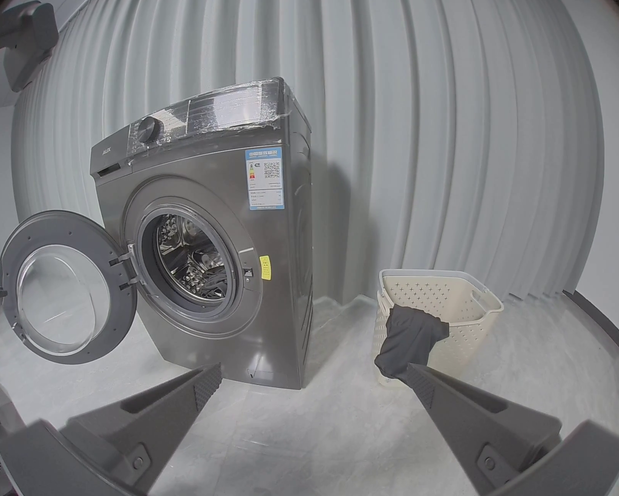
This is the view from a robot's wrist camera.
the spot at (434, 134) or the spot at (164, 275) nearer camera - The spot at (164, 275).
farther-by the basket seen at (449, 298) vs the spot at (307, 165) - 91 mm.
the pale curtain wall seen at (439, 126) z-depth - 694 mm.
farther-by the spot at (154, 220) vs the spot at (184, 153) - 97 mm.
Euclidean the pale curtain wall seen at (439, 126)–the basket seen at (449, 298) - 724 mm.
